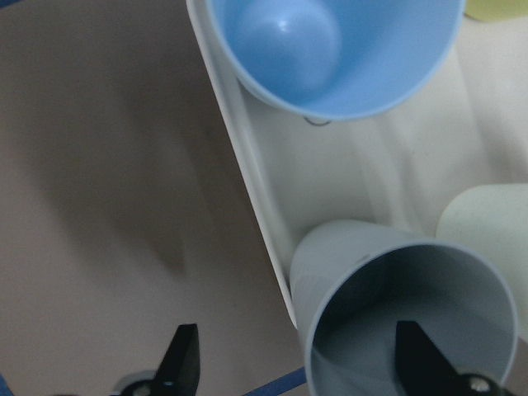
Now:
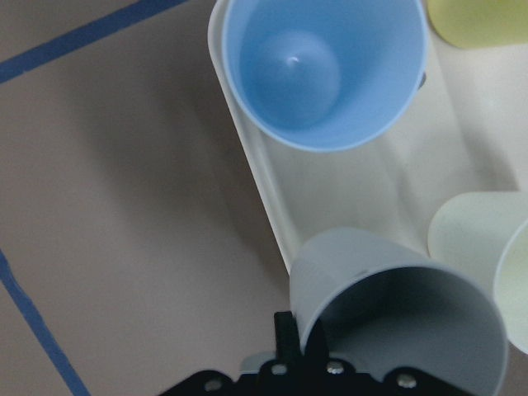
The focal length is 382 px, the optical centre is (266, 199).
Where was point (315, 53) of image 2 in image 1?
[313, 17]
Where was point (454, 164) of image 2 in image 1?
[466, 153]
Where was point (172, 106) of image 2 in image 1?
[141, 73]
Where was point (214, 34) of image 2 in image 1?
out of view
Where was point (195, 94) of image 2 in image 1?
[170, 60]
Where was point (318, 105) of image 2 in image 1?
[315, 78]
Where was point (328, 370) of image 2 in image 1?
on the gripper
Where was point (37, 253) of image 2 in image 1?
out of view
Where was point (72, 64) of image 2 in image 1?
[18, 17]
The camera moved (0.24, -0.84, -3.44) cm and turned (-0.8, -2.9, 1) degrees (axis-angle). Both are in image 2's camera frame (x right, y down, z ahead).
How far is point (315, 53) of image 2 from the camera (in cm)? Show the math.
Same point in image 1: (313, 17)
Lens distortion: small
Without the rotation = (313, 17) rotated by (0.8, 2.9, -1) degrees = (330, 8)
Shift in y = 8 − 53 = -45 px
Pixels from centre = 8 − 199 = -191 px
Depth = (focal length × move down − pixels from centre × move ahead) / shift = (382 × (-0.84) − (-191) × (-3.44)) / (-45) = (-320.88 − 657.04) / (-45) = -977.92 / (-45) = 21.7 cm
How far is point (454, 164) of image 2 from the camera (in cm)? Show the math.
Same point in image 1: (466, 153)
Lens distortion: small
Without the rotation = (466, 153) rotated by (0.8, 2.9, -1) degrees = (491, 142)
Shift in x = 491 − 454 = 37 px
Pixels from centre = 491 − 266 = 225 px
Depth = (focal length × move right − pixels from centre × move ahead) / shift = (382 × 0.24 − 225 × (-3.44)) / 37 = (91.68 − (-774)) / 37 = 865.68 / 37 = 23.4 cm
